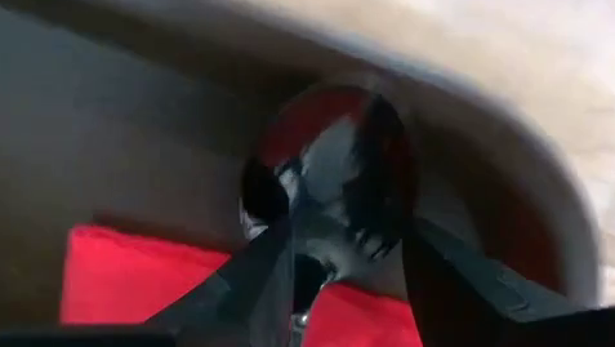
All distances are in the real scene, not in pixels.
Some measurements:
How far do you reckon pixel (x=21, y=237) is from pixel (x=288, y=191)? 8.9 cm
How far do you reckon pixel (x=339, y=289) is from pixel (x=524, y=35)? 8.4 cm
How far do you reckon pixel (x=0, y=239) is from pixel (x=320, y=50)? 11.2 cm
